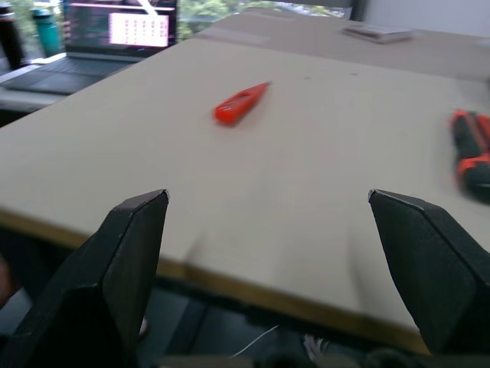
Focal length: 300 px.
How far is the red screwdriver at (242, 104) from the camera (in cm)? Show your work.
Physical size ≈ 2.0 cm
Edge pixels: (235, 93), (248, 111)
Size in pixels = √((248 - 235)² + (111 - 93)²) = 22 px
Distance from the camera = focal length × physical size / size in pixels = 300 × 2.0 / 22 = 27.3 cm
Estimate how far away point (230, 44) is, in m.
0.44
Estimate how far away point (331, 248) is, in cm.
14.3
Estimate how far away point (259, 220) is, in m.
0.15
